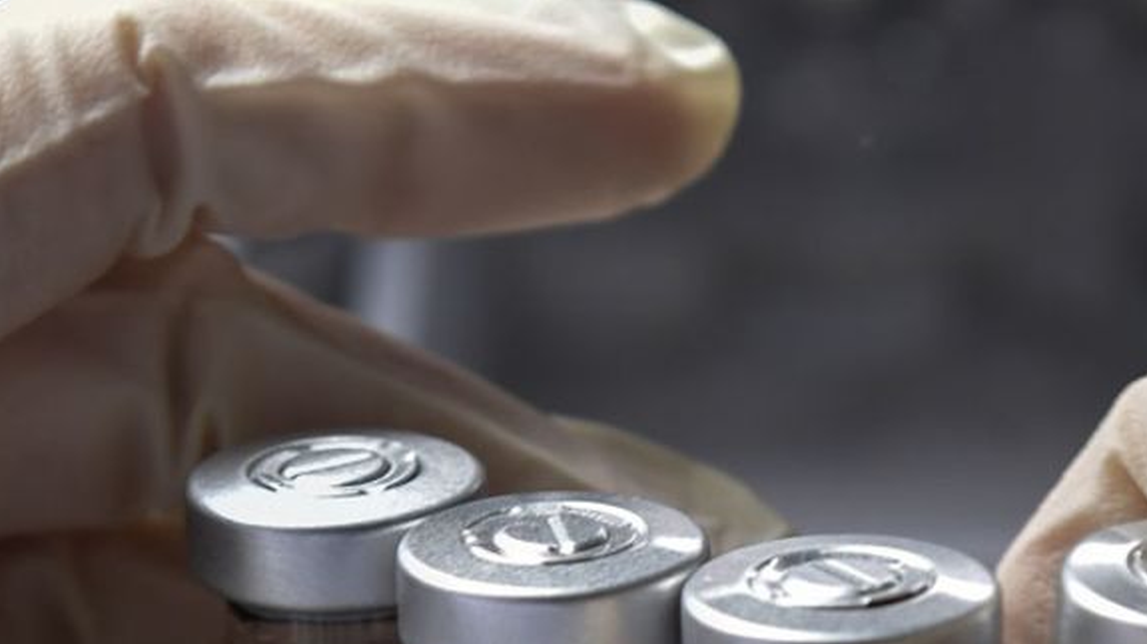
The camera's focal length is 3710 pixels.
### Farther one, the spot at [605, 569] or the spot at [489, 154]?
In terms of distance to the camera, between the spot at [605, 569] and the spot at [489, 154] the larger belongs to the spot at [489, 154].

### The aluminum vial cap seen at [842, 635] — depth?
In camera coordinates, the aluminum vial cap seen at [842, 635] has a depth of 23.0 cm.

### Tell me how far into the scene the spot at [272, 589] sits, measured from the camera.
The depth of the spot at [272, 589] is 25.0 cm.

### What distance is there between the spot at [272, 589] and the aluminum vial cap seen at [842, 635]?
The direct distance between the spot at [272, 589] and the aluminum vial cap seen at [842, 635] works out to 4.4 cm.

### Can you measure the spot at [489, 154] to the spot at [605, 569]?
The actual distance between the spot at [489, 154] and the spot at [605, 569] is close to 5.0 cm.

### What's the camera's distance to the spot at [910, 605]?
The spot at [910, 605] has a depth from the camera of 23.5 cm.

